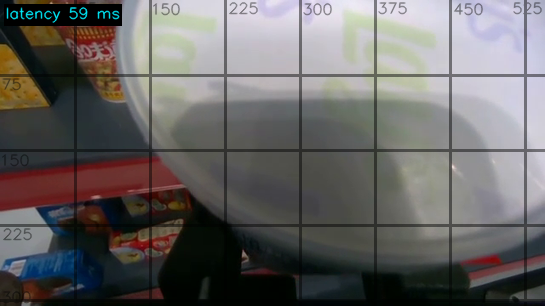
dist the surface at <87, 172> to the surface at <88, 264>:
361mm
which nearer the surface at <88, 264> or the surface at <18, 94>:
the surface at <18, 94>
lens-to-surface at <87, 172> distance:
284mm
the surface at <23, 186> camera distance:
274mm
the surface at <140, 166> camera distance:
293mm
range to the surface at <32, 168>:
274mm
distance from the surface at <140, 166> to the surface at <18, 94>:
163mm
